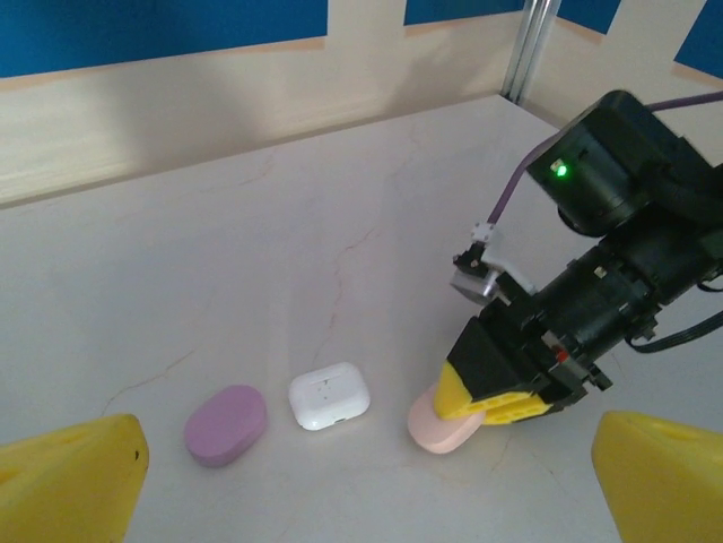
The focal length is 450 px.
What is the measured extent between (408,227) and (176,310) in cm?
26.1

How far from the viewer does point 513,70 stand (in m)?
0.810

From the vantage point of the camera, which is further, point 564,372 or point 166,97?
point 166,97

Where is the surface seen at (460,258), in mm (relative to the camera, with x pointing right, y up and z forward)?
(77, 10, 350)

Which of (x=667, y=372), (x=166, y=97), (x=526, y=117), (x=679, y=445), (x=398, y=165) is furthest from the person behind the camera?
(x=526, y=117)

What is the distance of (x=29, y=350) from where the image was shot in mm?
362

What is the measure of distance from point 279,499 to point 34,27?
476mm

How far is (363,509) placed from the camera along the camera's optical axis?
0.297 m

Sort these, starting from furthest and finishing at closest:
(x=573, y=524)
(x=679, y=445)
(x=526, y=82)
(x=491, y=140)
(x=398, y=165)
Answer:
(x=526, y=82)
(x=491, y=140)
(x=398, y=165)
(x=573, y=524)
(x=679, y=445)

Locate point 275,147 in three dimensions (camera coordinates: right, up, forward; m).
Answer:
(-0.120, 0.170, 0.612)

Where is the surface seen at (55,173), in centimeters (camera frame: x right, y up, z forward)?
(-35.1, 11.1, 50.3)

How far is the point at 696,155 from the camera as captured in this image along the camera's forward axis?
25.9 centimetres

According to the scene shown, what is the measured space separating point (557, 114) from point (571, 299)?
25.00 inches

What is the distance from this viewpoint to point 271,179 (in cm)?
55.9

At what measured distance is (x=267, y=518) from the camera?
0.288 m

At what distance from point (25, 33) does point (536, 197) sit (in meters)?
0.581

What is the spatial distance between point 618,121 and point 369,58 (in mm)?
469

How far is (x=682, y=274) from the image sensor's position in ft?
0.851

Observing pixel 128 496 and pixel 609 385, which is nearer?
pixel 128 496

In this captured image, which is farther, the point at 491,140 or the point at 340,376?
the point at 491,140

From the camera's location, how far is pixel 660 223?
0.857 ft

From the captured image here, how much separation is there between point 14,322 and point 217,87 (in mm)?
340

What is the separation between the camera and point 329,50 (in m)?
0.595
